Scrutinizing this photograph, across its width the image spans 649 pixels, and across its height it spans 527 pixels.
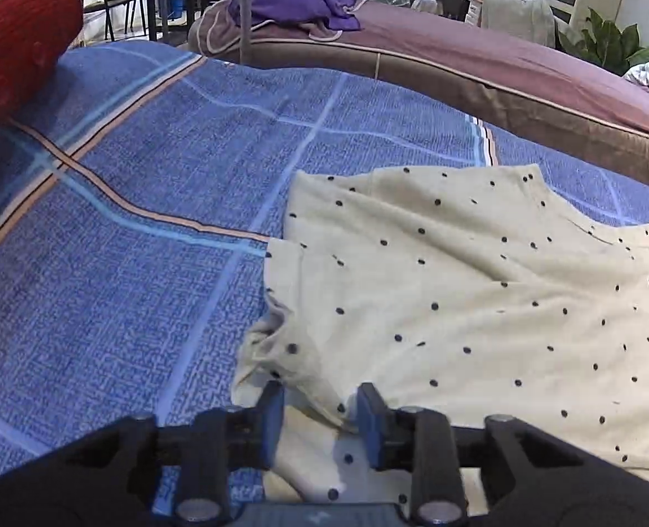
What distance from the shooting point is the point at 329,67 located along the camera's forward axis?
72.2 centimetres

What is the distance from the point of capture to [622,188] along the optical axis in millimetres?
365

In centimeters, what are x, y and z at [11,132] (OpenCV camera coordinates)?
(-21.8, -9.7, 21.8)

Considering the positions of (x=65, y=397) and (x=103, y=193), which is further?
(x=103, y=193)

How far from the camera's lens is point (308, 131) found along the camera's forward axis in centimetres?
34.7

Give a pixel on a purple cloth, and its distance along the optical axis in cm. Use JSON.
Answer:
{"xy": [292, 5], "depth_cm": 71.9}

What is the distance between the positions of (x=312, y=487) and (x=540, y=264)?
195 mm

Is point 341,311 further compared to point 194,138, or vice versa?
point 194,138

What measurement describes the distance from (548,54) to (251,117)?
3.476ft

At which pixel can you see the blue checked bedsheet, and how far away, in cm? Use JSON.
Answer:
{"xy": [93, 268], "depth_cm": 21.9}

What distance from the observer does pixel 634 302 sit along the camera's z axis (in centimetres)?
24.3

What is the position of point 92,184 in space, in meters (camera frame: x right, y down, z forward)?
(-0.157, -0.057, 0.247)

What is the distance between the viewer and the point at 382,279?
0.23m

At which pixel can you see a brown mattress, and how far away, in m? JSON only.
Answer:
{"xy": [481, 63], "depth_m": 0.737}

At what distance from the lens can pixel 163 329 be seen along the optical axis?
0.651ft

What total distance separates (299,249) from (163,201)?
4.40 inches

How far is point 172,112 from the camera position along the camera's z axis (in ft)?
1.05

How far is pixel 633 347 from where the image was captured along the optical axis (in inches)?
8.17

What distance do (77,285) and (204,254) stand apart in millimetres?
79

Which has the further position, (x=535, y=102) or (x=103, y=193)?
(x=535, y=102)
